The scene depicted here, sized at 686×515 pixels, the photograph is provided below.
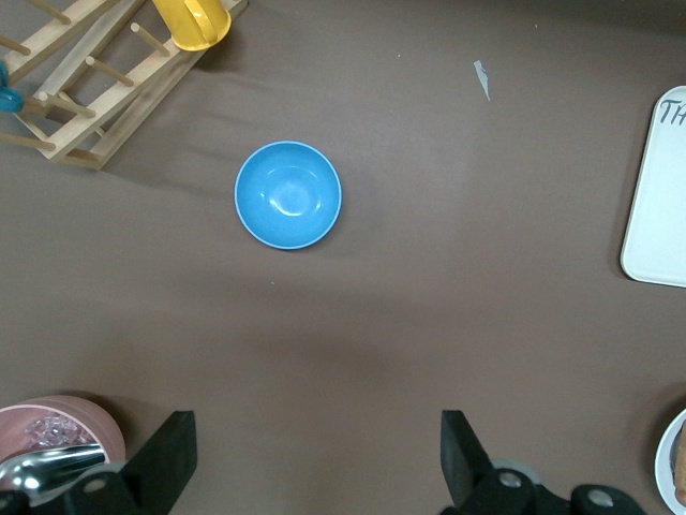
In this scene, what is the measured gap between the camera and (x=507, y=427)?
0.611m

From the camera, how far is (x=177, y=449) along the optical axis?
0.440 ft

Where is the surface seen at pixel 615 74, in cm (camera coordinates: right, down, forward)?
(36.2, -25.2, 55.3)

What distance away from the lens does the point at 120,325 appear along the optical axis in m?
0.596

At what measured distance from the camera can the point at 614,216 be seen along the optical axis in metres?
0.575

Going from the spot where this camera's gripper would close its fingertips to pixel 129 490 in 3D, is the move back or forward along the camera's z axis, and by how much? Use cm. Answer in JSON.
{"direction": "back", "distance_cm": 6.1}

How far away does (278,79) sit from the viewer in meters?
0.555

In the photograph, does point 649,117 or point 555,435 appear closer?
point 649,117

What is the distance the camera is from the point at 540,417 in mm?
610

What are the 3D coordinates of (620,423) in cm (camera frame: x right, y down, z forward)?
(40.6, 23.9, 61.1)

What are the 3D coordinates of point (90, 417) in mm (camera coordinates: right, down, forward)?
(-335, 204, 538)

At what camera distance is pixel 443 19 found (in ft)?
1.788

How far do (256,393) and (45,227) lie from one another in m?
0.379

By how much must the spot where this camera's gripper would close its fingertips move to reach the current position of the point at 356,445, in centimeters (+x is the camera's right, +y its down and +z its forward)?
(2.5, 21.1, 45.1)

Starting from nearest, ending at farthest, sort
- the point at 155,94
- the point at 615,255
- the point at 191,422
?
the point at 191,422, the point at 155,94, the point at 615,255

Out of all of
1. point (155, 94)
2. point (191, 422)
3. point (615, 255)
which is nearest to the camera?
point (191, 422)

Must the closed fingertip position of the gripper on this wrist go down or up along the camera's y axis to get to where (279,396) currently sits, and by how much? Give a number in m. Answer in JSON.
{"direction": "down", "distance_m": 0.134}

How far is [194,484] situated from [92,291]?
0.325 meters

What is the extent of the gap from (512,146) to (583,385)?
362 millimetres

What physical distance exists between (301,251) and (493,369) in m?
0.325

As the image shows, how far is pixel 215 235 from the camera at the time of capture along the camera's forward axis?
0.580 meters

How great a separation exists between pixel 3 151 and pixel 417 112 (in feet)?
1.869

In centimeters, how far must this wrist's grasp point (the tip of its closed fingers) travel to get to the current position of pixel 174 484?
5.6

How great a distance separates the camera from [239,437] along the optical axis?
2.017ft

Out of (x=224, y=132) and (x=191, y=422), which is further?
(x=224, y=132)

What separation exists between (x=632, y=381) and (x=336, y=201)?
0.507 meters

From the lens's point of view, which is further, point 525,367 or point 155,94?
point 525,367
